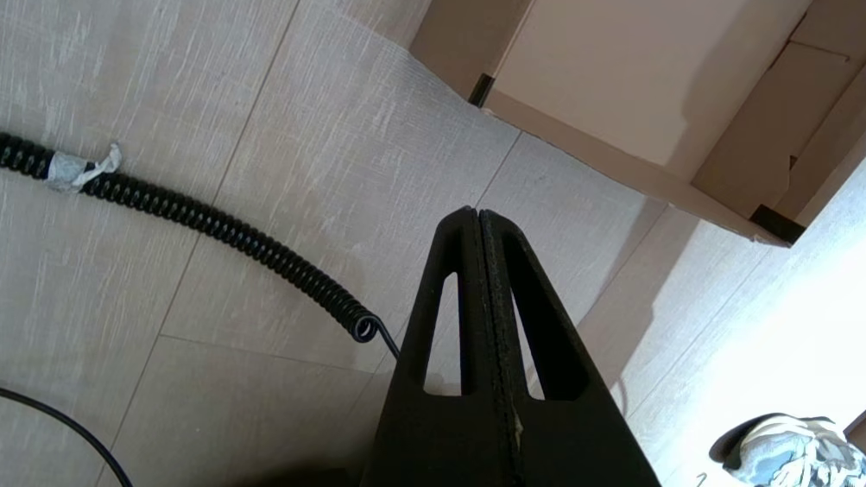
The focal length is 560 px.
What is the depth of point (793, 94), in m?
0.467
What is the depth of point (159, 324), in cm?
44.4
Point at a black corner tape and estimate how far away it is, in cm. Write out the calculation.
Pixel: (768, 218)
Edge pixels: (754, 212), (800, 237)
Size in pixels = √((800 − 754)² + (237 − 212)²) = 52 px
Physical size ≈ 4.0 cm
Distance = focal length × physical size / size in pixels = 560 × 4.0 / 52 = 43.1 cm
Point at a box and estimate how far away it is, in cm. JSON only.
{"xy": [702, 58], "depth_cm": 46.4}
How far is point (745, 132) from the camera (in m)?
0.496
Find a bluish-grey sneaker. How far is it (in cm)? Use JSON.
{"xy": [794, 455], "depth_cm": 83.7}
